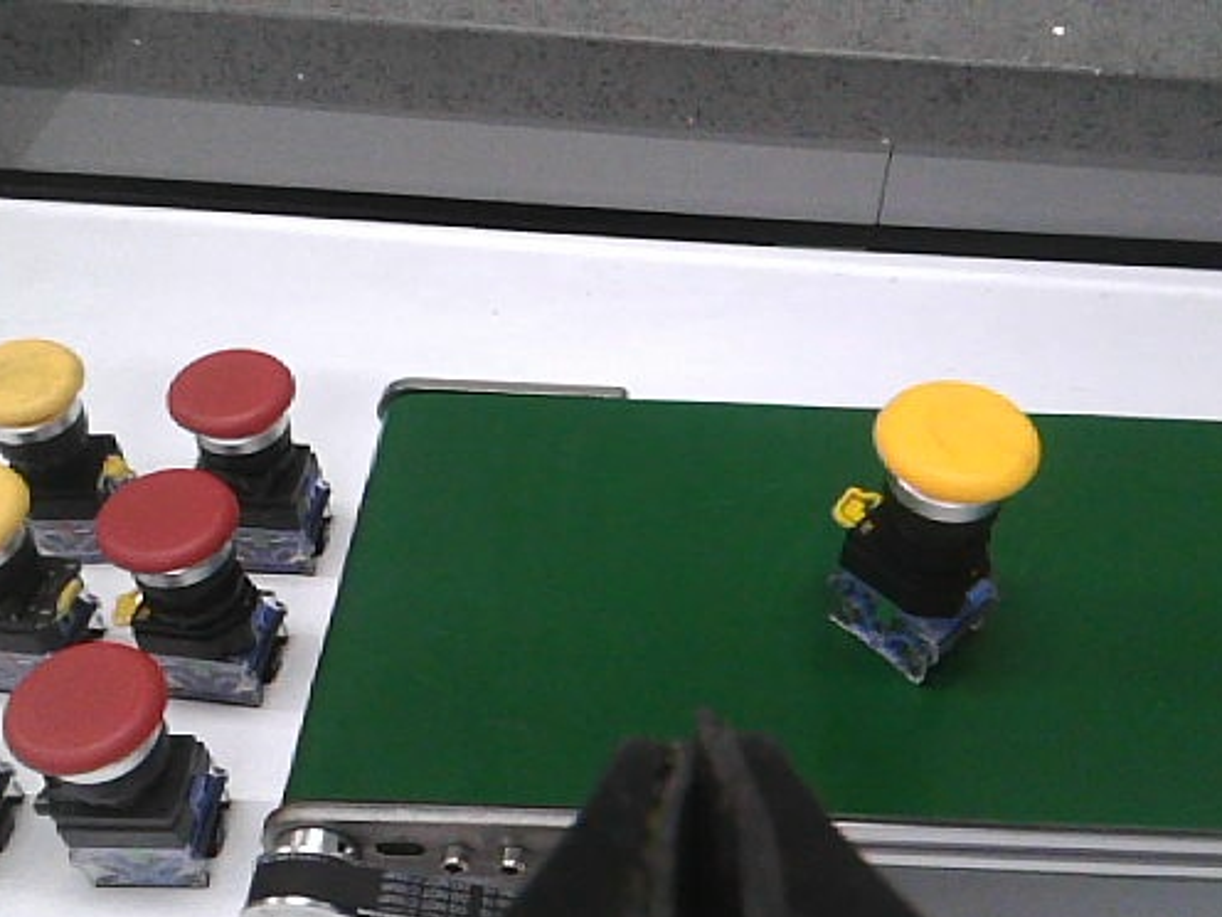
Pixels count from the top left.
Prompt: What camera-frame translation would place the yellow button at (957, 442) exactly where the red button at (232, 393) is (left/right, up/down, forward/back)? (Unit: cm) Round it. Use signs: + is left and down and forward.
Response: (20, -2, 10)

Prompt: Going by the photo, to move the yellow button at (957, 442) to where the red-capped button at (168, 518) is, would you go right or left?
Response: left

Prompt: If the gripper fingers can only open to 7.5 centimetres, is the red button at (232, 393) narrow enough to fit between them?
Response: Yes.

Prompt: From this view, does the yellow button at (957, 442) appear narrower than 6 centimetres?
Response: Yes.

